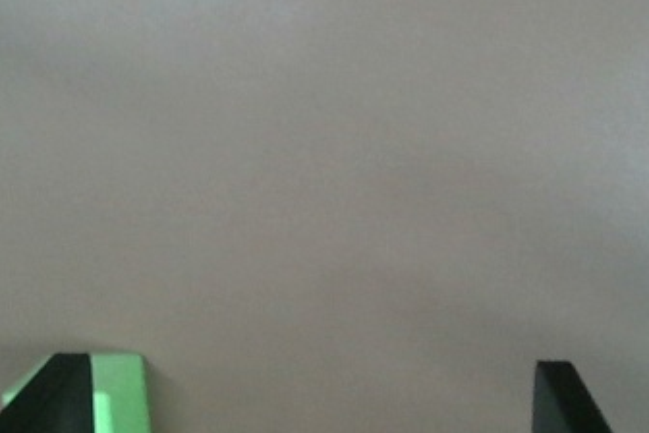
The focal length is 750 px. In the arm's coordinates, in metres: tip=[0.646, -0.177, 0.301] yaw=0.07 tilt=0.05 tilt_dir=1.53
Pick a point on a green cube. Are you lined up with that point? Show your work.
Green cube: pixel (120, 397)
Where the gripper would land: (343, 195)
Gap right in the picture ≈ -0.132 m
Gap up in the picture ≈ -0.113 m
Picture right, in the arm's axes = (cos(yaw), sin(yaw)) = (cos(0.07), sin(0.07)) = (0.998, 0.070)
Picture up, in the arm's axes = (-sin(yaw), cos(yaw)) = (-0.070, 0.998)
Move = gap right * picture right + gap up * picture up = -0.132 * (0.998, 0.070) + (-0.113) * (-0.070, 0.998) = (-0.124, -0.122) m
New position = tip + move = (0.646, -0.177) + (-0.124, -0.122) = (0.522, -0.299) m
Length of the move = sqrt((-0.124)^2 + (-0.122)^2) = 0.174 m
Lined up (within 0.02 m)? 0.174 >= 0.02, so no
